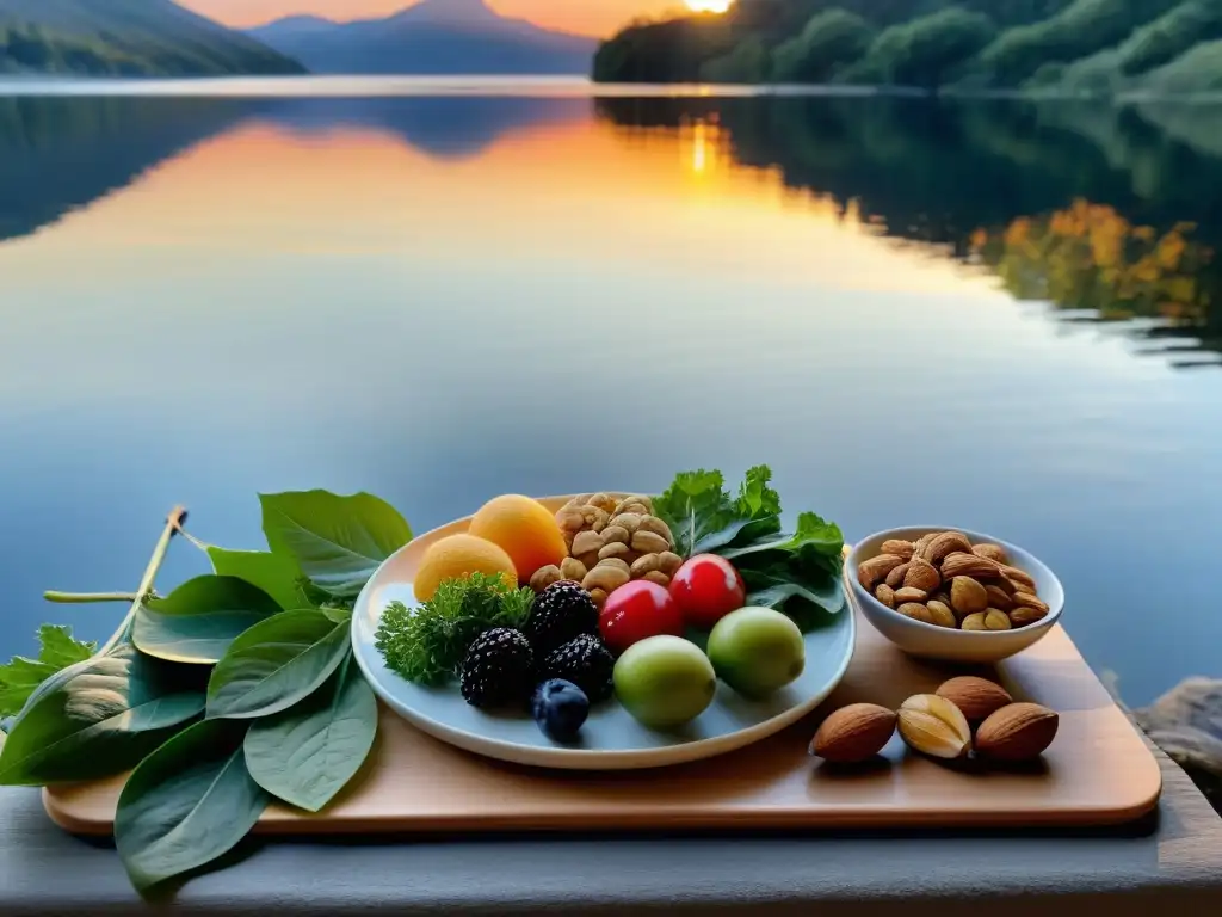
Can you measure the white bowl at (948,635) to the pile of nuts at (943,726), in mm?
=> about 54 millimeters
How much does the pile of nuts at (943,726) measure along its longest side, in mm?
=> about 100 millimeters
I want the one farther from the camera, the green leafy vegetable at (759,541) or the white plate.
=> the green leafy vegetable
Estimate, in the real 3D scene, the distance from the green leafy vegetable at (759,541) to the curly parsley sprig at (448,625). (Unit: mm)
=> about 179 millimeters
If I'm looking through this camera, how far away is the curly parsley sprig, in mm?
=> about 732 millimeters
